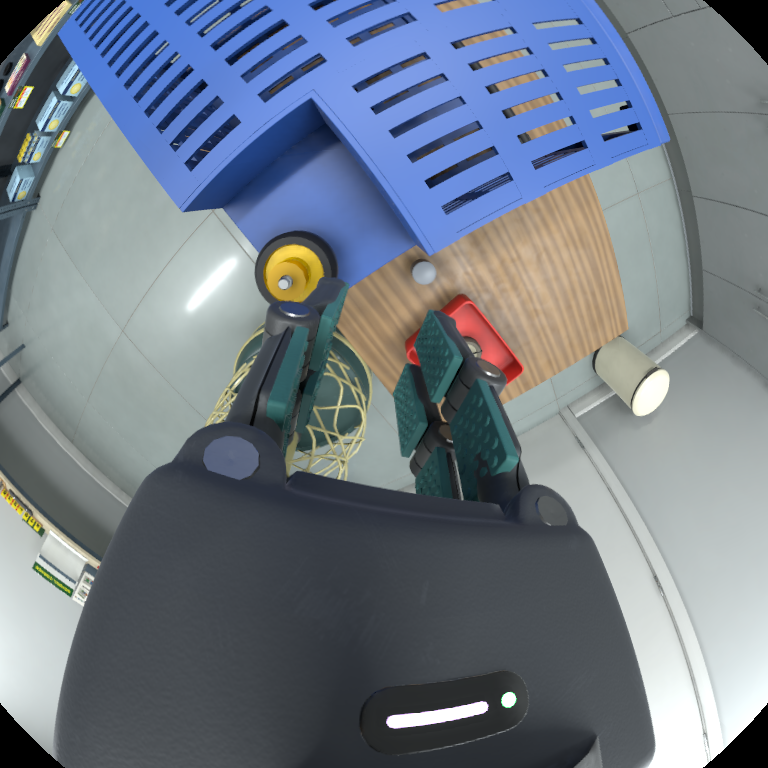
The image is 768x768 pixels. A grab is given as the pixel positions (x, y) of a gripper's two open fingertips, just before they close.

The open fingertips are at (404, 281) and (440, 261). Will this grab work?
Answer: Yes

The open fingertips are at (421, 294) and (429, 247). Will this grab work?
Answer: Yes

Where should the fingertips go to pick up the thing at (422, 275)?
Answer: [[407, 280], [436, 259]]

